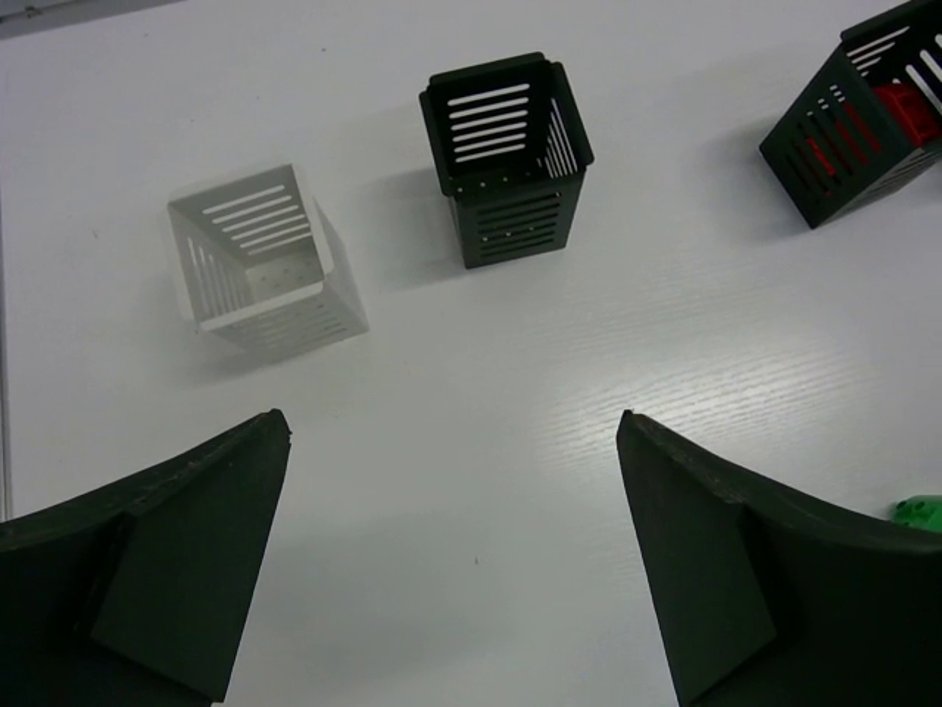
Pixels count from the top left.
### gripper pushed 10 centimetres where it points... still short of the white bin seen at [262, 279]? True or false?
true

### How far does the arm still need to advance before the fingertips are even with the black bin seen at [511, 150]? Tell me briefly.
29.5 centimetres in the pointing direction.

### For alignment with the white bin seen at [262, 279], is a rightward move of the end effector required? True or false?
false

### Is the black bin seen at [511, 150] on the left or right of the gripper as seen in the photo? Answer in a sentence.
For the black bin seen at [511, 150], it's right.

